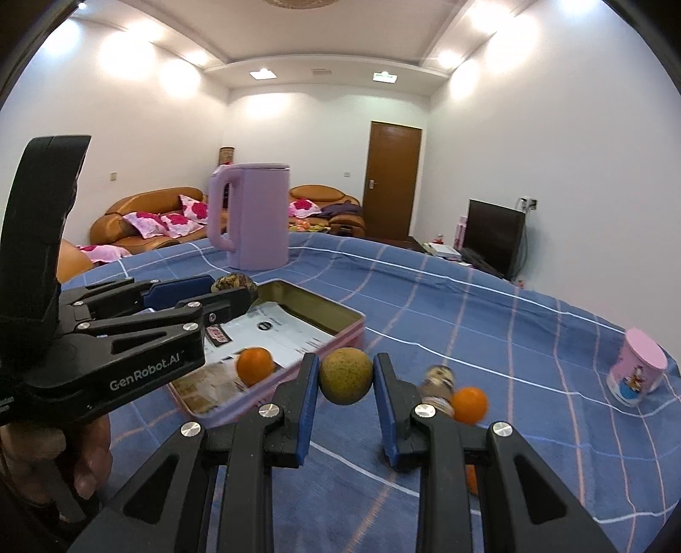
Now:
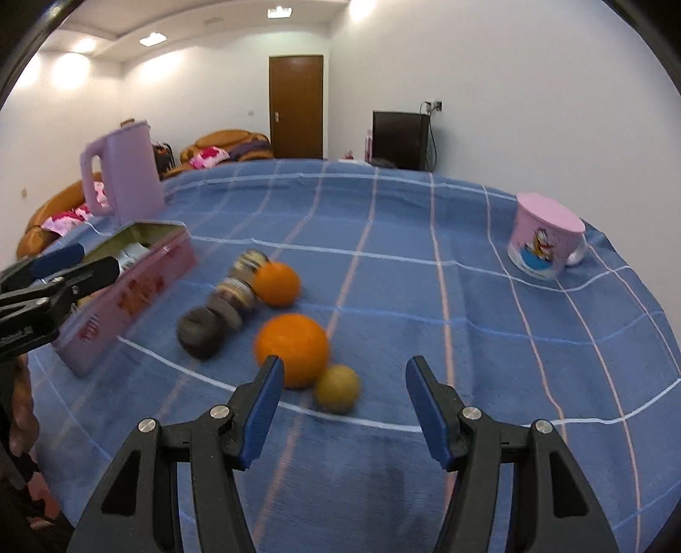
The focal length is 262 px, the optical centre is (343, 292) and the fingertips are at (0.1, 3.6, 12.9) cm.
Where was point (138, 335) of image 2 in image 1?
[315, 432]
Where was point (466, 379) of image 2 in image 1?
[591, 489]
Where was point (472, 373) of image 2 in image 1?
[594, 485]
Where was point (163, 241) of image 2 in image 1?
[347, 330]
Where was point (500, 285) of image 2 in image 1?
[603, 412]
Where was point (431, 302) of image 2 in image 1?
[566, 429]
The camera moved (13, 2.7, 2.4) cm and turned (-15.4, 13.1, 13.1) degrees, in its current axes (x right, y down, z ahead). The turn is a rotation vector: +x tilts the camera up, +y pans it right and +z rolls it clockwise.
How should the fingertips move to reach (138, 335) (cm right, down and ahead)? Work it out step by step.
In image 1: (315, 432)
Lens distortion: too large to triangulate
Estimated depth ≈ 17.8 cm
Right of the camera ≈ -18.3 cm
Down from the camera ≈ 3.8 cm
From the fingertips = (right, down, depth) - fingertips = (-18.3, 3.8, 17.8) - (0.1, 3.6, 12.9) = (-18.4, 0.2, 4.9) cm
If I closed now, would that point be between the fingertips? no
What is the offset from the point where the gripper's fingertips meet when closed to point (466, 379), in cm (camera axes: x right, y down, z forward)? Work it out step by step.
In image 1: (591, 489)
Lens distortion: too large to triangulate
Estimated depth ≈ 15.1 cm
Right of the camera ≈ 8.0 cm
Down from the camera ≈ 5.7 cm
From the fingertips = (right, down, depth) - fingertips = (8.0, 5.7, 15.1) - (0.1, 3.6, 12.9) = (7.9, 2.1, 2.2) cm
If I closed now, would that point be between the fingertips? no
